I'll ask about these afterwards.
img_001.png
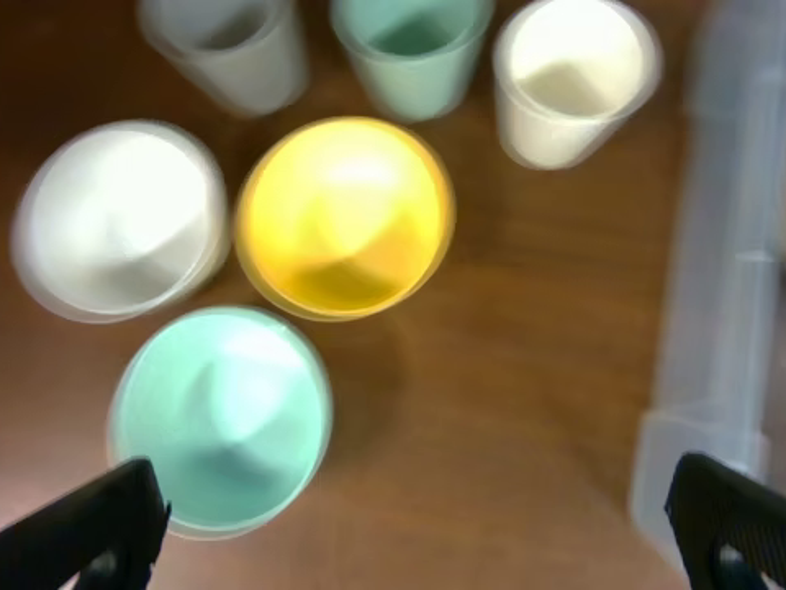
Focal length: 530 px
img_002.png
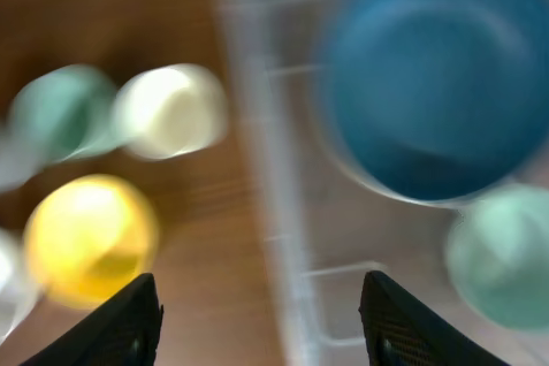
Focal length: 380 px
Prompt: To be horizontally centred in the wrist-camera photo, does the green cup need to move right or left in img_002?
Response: left

